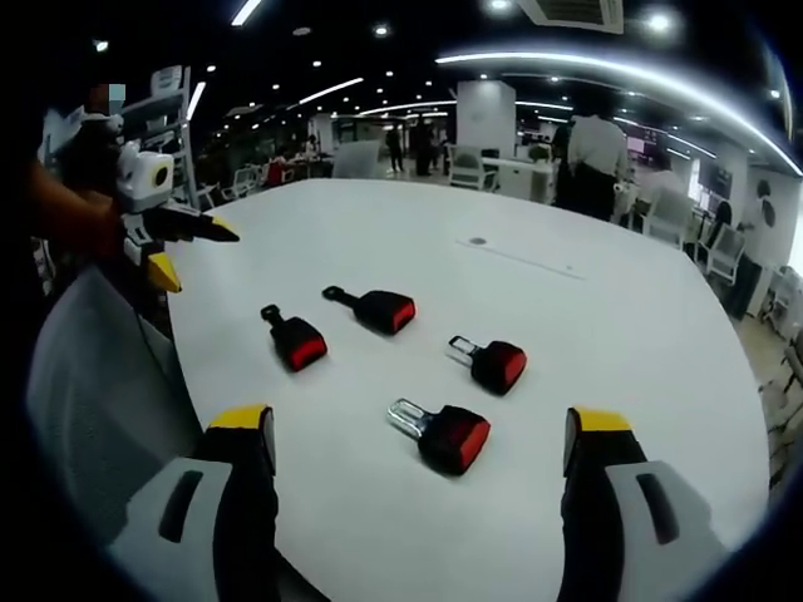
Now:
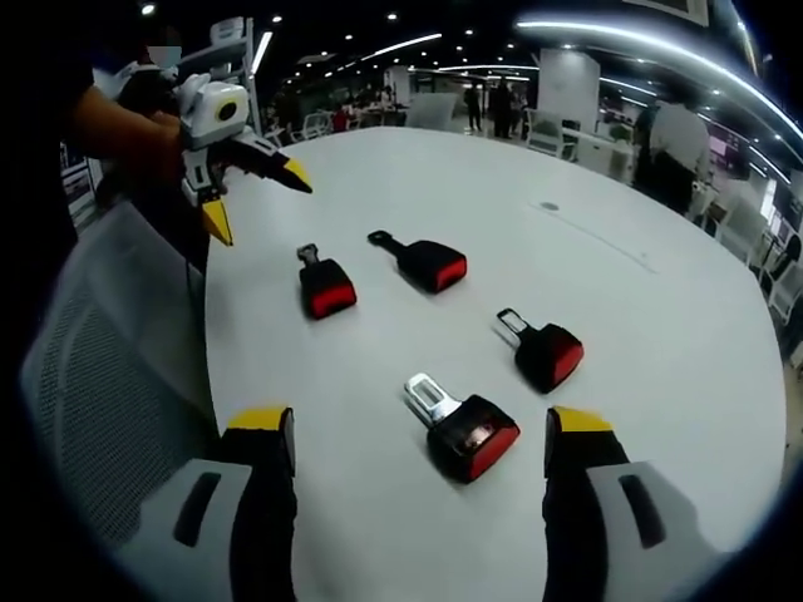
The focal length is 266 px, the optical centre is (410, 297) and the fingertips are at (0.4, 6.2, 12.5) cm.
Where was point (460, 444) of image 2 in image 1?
[447, 444]
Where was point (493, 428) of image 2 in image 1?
[471, 427]
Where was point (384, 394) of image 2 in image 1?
[370, 421]
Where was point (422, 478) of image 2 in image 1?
[418, 480]
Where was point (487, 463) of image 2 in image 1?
[472, 455]
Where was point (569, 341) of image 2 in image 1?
[512, 351]
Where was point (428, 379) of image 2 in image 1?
[406, 403]
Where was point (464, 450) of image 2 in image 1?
[453, 448]
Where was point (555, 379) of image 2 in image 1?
[507, 383]
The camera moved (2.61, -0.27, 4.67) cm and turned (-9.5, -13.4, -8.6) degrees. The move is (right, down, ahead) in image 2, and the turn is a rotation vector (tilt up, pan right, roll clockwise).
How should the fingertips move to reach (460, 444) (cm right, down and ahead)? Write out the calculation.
Match in image 1: (447, 444)
Lens distortion: large, but it has little effect on this depth
With the camera's turn undone = (447, 444) rotated by (9.5, 13.4, 8.6) degrees = (489, 405)
Disparity in y = 405 - 444 = -39 px
Pixels from centre = 405 - 297 = 108 px
Depth = (focal length * move down - pixels from centre * move ahead) / disparity = (266 * (-0.27) - 108 * 4.67) / (-39) = (-71.82 - 504.36) / (-39) = -576.18 / (-39) = 14.8 cm
Right of the camera ~ 3.1 cm
Down from the camera ~ 9.3 cm
Offset = (right, down, depth) - fingertips = (3.1, 9.3, 14.8) - (0.4, 6.2, 12.5) = (2.7, 3.1, 2.3) cm
Between the fingers? no
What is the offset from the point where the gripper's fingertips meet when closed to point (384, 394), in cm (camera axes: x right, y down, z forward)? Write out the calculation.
Match in image 1: (370, 421)
Lens distortion: too large to triangulate
Depth by eye ~ 20.3 cm
Right of the camera ~ -2.1 cm
Down from the camera ~ 7.8 cm
Offset = (right, down, depth) - fingertips = (-2.1, 7.8, 20.3) - (0.4, 6.2, 12.5) = (-2.5, 1.6, 7.8) cm
Between the fingers? no
